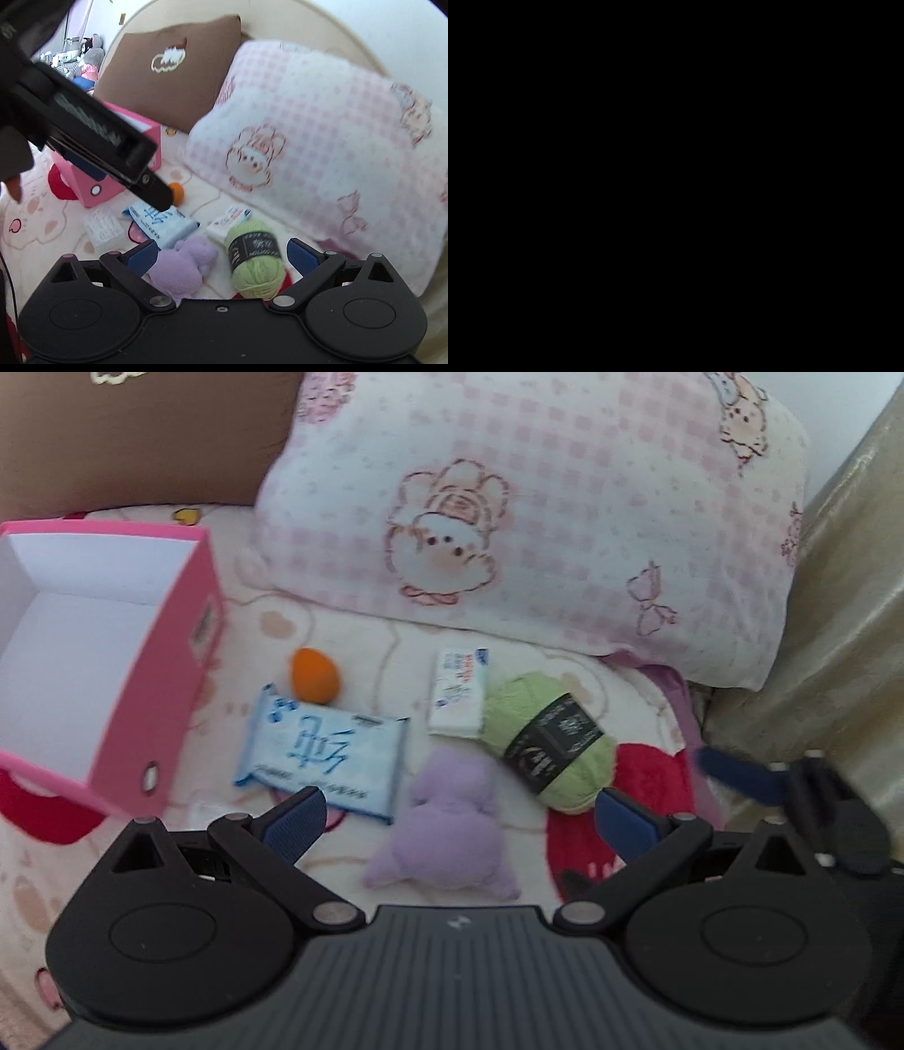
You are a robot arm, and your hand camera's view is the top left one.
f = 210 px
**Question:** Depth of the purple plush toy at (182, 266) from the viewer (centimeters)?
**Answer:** 26.2

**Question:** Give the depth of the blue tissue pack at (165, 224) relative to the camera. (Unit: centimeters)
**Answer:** 33.5

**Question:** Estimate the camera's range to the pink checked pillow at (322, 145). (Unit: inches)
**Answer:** 13.7

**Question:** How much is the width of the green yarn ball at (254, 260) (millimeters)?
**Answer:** 67

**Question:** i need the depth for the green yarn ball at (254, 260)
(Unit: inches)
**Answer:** 9.5

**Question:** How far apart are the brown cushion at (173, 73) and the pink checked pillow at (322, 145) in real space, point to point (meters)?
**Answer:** 0.443

